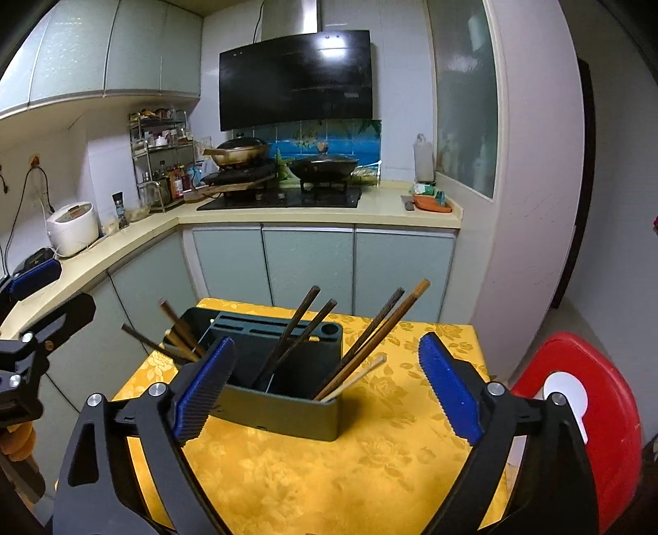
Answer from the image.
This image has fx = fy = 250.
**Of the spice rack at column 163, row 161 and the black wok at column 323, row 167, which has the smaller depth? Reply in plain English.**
Of the spice rack at column 163, row 161 and the black wok at column 323, row 167, the lower depth value goes to the black wok.

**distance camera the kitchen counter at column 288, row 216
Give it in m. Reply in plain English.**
The z-distance from the camera to the kitchen counter at column 288, row 216 is 0.919 m.

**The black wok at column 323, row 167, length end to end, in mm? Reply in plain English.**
The estimate for the length of the black wok at column 323, row 167 is 279 mm.

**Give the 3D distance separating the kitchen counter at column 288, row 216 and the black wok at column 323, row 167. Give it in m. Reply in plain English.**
Straight-line distance, the kitchen counter at column 288, row 216 to the black wok at column 323, row 167: 0.253 m.

